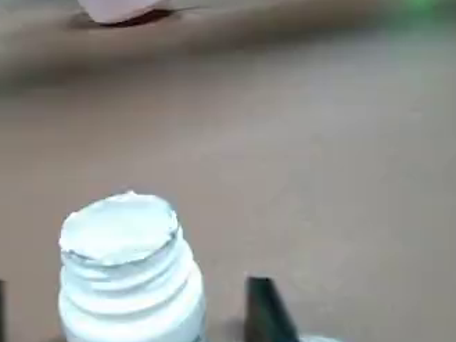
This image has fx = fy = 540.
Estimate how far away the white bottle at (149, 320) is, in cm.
12.3
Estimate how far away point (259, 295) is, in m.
0.133
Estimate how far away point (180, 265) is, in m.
0.121
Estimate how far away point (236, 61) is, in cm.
38.7
